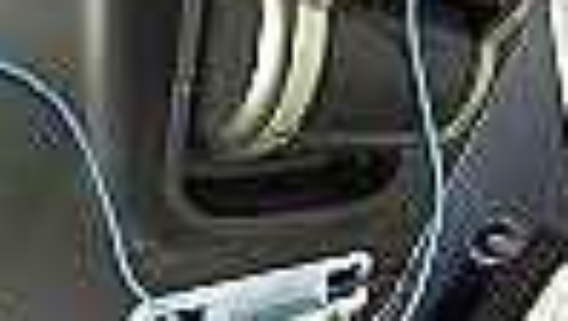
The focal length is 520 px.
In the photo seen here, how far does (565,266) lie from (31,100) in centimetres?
116.1

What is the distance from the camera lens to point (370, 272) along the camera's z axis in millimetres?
442

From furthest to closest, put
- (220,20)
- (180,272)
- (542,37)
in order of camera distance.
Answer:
(542,37) > (180,272) > (220,20)

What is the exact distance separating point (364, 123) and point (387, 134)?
0.03 meters

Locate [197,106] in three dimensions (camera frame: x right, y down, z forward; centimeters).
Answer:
(-4.4, -2.8, 26.6)

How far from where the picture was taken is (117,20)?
10.22 inches

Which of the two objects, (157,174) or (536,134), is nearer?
(157,174)

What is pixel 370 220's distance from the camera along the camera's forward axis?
0.42 metres

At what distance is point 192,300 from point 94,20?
0.576 feet

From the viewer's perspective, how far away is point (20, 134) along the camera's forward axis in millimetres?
241

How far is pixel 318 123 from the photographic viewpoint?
0.841ft

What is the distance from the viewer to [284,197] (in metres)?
0.36

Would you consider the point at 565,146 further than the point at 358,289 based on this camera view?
Yes

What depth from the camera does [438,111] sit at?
1.023ft

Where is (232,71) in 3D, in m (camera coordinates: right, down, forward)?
(-0.024, -0.041, 0.245)

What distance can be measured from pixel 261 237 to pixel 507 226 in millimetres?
1097

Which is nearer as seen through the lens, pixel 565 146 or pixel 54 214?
pixel 54 214

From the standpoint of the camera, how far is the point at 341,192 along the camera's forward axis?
39.1cm

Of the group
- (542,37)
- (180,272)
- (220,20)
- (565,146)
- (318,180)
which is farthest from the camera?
(565,146)

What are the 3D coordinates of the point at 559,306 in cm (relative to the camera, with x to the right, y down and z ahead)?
(57.8, 30.8, 106.5)

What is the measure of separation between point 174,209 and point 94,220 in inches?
1.70

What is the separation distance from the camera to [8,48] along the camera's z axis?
23.4cm

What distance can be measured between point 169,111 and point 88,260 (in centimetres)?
9.4
